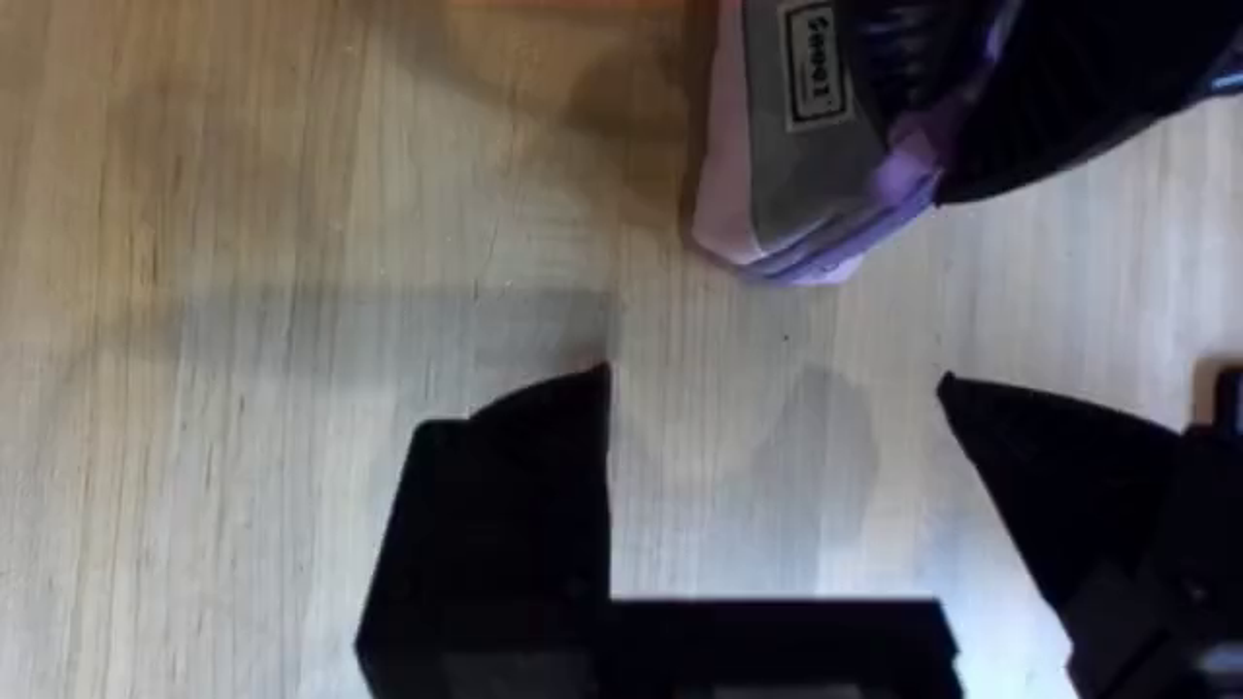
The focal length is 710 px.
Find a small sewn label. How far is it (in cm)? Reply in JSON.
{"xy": [818, 99], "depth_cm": 21.2}
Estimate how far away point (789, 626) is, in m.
0.106
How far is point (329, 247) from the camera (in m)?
0.235
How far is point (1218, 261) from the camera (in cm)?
32.9
